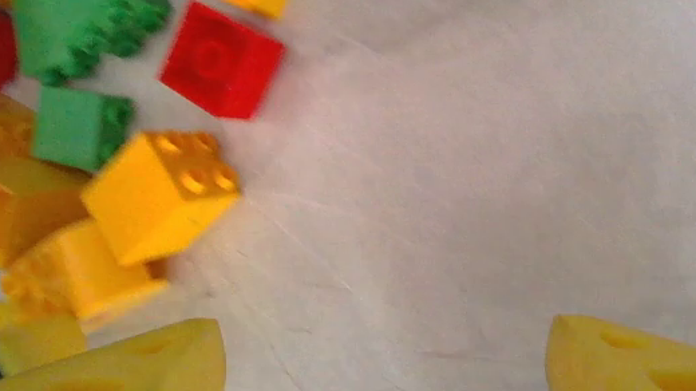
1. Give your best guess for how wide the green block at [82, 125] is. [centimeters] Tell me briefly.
Looks like 4.0cm.
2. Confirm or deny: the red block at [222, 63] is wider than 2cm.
Yes.
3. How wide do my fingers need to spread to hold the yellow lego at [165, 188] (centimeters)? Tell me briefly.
I'd say 4.8cm.
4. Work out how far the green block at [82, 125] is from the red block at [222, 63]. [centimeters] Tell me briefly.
The distance is about 7.8cm.
